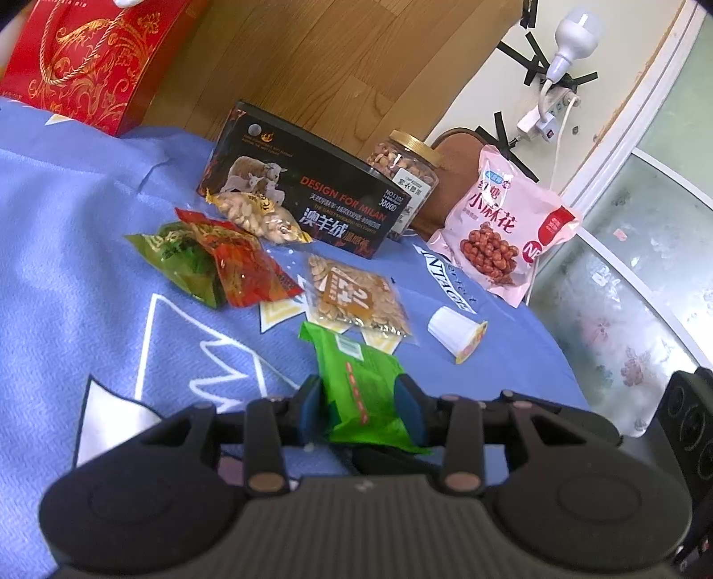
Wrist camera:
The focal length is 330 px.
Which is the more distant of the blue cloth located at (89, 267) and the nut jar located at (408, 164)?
The nut jar is farther.
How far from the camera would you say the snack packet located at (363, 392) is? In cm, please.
It's about 15.0 cm away.
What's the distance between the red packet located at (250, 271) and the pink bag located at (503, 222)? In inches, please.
Close to 18.7 in.
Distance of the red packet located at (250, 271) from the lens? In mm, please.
188 mm, roughly.
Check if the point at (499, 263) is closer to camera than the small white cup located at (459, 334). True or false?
false
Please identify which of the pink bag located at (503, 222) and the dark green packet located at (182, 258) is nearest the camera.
The dark green packet is nearer.
